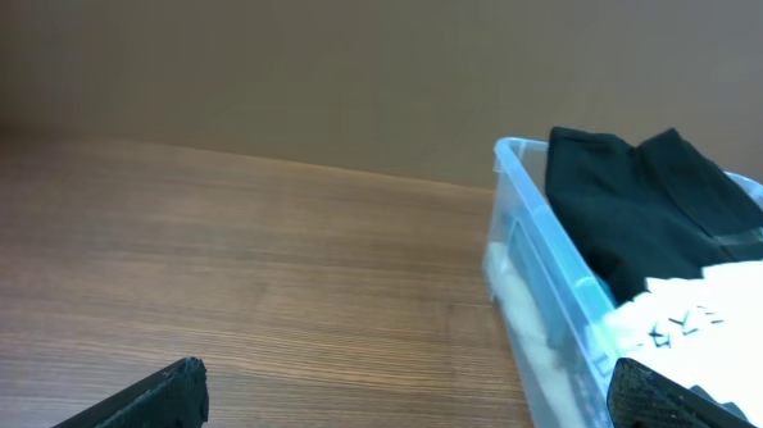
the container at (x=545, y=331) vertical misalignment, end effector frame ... down by 12.1 centimeters
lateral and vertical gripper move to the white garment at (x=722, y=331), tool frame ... right by 16.0 centimeters; down by 6.6 centimeters
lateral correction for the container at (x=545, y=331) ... right by 9.6 centimeters
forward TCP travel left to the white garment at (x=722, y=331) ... 9.6 centimeters
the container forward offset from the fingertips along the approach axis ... 16.3 centimeters
